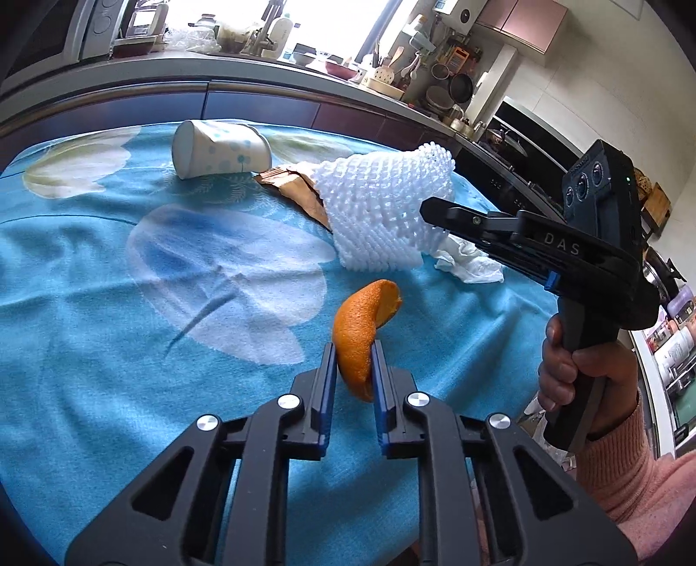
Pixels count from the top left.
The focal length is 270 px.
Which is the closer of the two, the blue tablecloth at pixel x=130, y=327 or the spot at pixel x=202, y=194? blue tablecloth at pixel x=130, y=327
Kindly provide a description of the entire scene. A table covered with a blue floral cloth stands in a kitchen, with a paper cup, a brown scrap, white foam netting and a crumpled white item on it. In the foreground, a black gripper holds a piece of orange peel, and a person in a pink sleeve holds a second black device at the right. Behind the table, a counter carrying various kitchen items runs beneath a bright window.
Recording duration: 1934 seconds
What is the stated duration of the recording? The stated duration of the recording is 1934 seconds.
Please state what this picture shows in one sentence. The picture shows a black gripper holding a curved piece of orange peel above a table covered with a blue floral cloth, while a hand holds another black device at the right.
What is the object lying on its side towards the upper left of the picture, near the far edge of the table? It is a white paper cup with a pale blue pattern.
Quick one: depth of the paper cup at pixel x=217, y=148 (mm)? 181
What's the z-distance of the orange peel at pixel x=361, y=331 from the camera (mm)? 123
